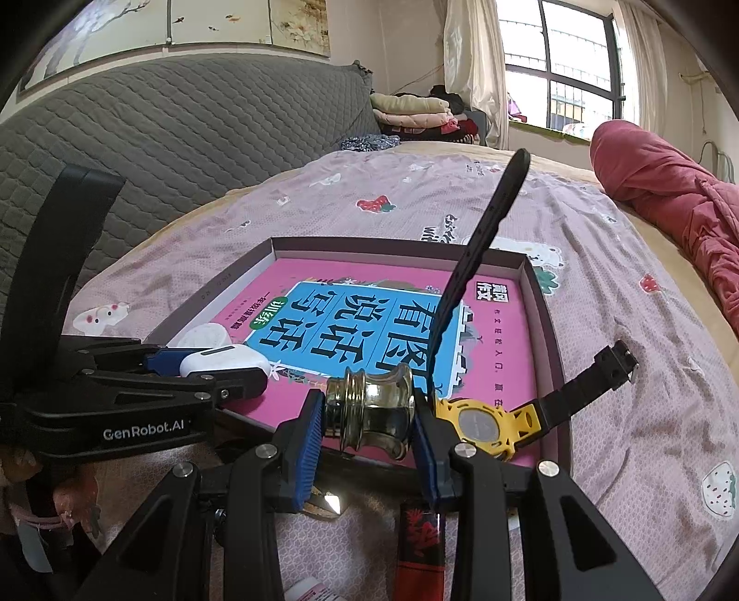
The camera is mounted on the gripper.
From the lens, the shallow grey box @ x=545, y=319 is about 18cm away.
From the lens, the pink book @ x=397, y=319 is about 23cm away.
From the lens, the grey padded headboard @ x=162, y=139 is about 49cm away.
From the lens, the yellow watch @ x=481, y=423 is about 13cm away.
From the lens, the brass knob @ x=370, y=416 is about 10cm away.
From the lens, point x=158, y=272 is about 33cm away.
